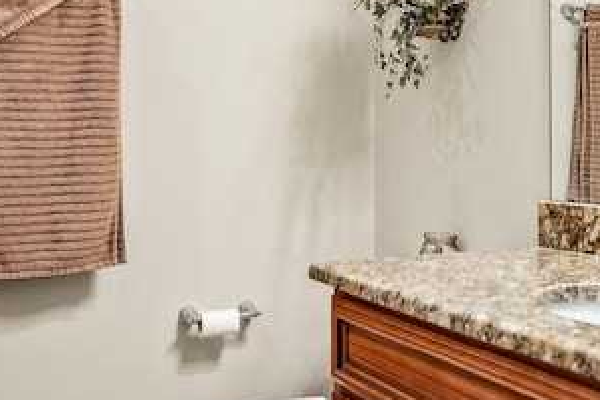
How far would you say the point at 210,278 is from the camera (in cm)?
238

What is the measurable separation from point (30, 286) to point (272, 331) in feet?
2.30

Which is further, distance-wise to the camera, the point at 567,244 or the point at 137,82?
the point at 137,82

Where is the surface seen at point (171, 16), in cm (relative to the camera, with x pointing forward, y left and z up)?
(229, 36, 53)

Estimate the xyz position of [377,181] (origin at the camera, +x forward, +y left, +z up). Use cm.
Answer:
(255, -25, 6)

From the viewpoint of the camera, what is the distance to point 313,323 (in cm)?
253

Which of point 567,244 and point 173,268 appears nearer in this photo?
point 567,244

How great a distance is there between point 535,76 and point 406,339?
84cm

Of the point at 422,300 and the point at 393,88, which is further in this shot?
the point at 393,88

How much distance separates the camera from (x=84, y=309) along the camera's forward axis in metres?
2.25

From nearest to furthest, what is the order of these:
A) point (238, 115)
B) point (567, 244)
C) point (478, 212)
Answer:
point (567, 244) → point (478, 212) → point (238, 115)

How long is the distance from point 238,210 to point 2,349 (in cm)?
71

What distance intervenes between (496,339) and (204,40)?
155 centimetres

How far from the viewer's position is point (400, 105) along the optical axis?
2.38 m

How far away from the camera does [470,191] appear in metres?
2.05

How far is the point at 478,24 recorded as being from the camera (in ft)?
6.50

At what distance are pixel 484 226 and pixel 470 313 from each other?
3.13ft

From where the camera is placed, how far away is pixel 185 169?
7.67 ft

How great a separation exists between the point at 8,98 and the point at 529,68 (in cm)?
130

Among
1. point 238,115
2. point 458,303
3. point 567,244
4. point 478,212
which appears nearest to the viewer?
point 458,303

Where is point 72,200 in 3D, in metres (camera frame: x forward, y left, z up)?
(2.14, 0.58, 0.00)

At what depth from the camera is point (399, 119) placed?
2399mm

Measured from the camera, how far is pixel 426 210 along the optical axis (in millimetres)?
2258
